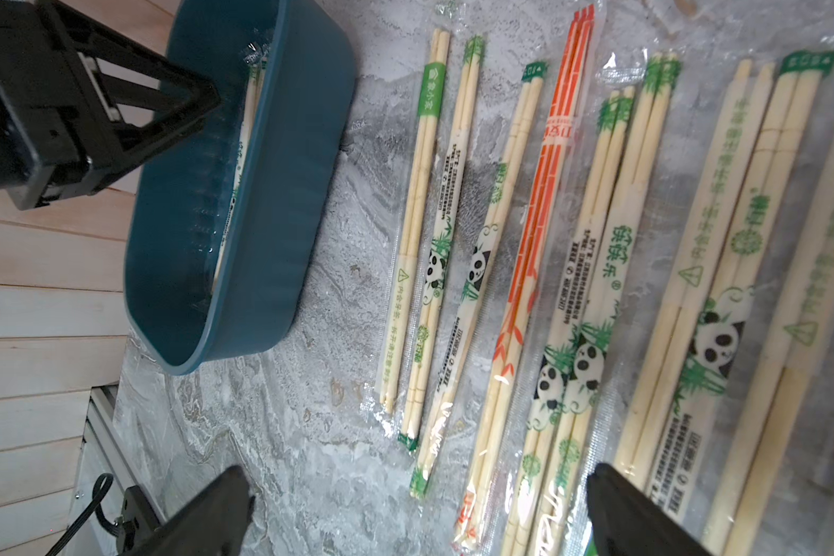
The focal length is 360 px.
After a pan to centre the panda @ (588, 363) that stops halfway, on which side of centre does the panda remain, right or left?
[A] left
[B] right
B
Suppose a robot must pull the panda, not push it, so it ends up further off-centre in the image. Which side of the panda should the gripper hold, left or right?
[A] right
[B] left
A
